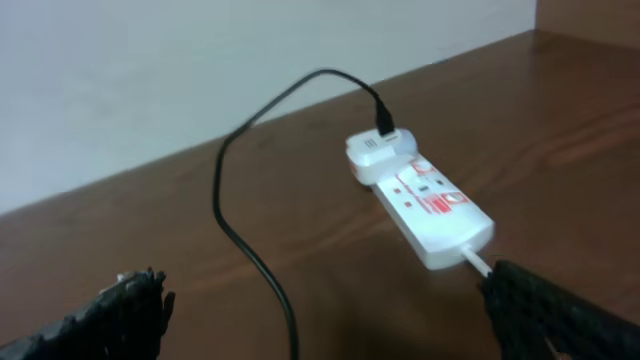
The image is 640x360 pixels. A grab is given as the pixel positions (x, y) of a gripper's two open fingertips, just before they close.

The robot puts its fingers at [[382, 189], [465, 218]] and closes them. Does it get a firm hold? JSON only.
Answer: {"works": false, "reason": "too_narrow"}

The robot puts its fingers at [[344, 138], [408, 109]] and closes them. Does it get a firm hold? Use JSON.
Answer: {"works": false, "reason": "off_balance"}

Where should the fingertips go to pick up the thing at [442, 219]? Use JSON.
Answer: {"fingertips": [[377, 219], [461, 187]]}

